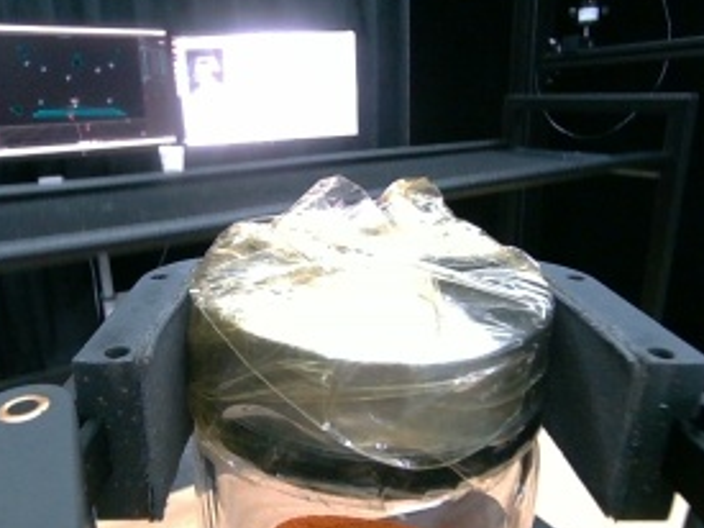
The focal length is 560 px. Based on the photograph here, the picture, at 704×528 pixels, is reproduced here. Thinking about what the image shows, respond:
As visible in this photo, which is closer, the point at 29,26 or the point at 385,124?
the point at 29,26

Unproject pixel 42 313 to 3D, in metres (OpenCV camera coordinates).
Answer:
(-1.074, 0.173, 1.836)

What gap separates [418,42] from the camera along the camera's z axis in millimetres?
1698

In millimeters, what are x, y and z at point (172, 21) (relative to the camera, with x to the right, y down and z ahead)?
(-664, -894, 2008)

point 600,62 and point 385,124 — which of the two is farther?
point 385,124

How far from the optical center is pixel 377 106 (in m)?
2.259

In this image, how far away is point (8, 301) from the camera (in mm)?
1790

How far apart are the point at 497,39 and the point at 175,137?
1.105 meters

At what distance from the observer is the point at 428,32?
1.664 m

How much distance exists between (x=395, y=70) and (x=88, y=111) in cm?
117.2

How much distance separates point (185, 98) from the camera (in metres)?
1.915

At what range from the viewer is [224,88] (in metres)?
1.944

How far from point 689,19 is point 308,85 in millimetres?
1158

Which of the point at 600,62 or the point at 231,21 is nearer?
the point at 600,62

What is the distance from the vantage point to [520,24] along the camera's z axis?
1.453 meters

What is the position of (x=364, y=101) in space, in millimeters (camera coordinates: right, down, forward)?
(45, -640, 2214)

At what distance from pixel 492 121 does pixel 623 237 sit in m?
0.451

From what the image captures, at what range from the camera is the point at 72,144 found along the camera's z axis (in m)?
1.735

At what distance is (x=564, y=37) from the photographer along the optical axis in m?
1.445

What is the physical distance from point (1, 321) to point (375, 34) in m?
1.726

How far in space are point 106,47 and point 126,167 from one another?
40.0cm
